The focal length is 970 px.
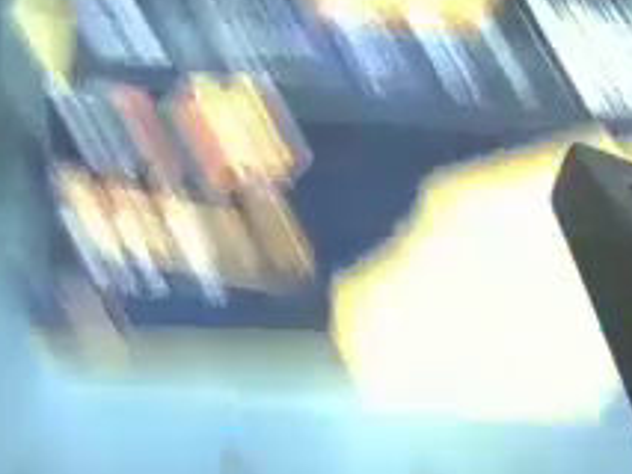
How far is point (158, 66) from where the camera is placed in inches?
8.58

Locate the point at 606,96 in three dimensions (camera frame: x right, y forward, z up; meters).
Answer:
(0.064, 0.236, 0.032)

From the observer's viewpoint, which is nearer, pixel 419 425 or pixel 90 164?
pixel 90 164

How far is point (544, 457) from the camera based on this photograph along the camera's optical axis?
0.963 feet

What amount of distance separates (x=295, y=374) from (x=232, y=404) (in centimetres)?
2.2

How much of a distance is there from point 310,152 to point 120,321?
3.03 inches

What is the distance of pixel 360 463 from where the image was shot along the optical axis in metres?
0.277

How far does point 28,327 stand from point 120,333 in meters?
0.032

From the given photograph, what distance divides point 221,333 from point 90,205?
6.0cm

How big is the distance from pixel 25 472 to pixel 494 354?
13.9 cm

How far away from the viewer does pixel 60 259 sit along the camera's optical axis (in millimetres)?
254

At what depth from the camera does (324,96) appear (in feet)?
0.756

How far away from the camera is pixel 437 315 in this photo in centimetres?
28.5

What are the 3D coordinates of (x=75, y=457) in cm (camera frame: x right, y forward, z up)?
(-6.5, 25.8, -6.0)

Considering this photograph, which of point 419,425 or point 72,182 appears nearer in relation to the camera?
point 72,182

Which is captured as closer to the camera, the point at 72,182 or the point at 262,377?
the point at 72,182

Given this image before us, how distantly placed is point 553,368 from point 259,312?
91mm

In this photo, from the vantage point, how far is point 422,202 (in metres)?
0.256

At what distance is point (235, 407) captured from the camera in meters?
0.282

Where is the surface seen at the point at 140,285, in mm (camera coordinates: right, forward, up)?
(-48, 263, -14)

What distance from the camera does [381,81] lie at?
9.09 inches
